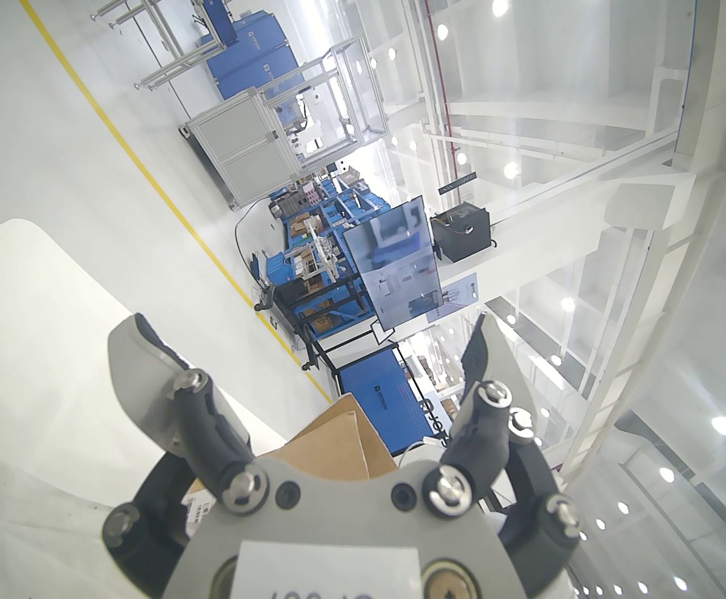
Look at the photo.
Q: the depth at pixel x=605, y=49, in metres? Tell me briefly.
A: Around 2.5 m.
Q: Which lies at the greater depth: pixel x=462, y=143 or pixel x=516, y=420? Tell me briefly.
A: The farther one is pixel x=462, y=143.
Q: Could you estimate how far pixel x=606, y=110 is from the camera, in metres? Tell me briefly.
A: The depth is 2.8 m.
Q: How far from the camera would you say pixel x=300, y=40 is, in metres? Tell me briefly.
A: Depth: 5.1 m.
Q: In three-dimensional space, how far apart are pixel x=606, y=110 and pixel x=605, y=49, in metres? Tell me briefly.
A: ~0.6 m
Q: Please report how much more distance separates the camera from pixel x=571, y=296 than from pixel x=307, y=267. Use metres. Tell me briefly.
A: Close to 1.1 m.
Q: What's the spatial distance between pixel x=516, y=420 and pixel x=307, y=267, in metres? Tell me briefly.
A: It's about 3.2 m.
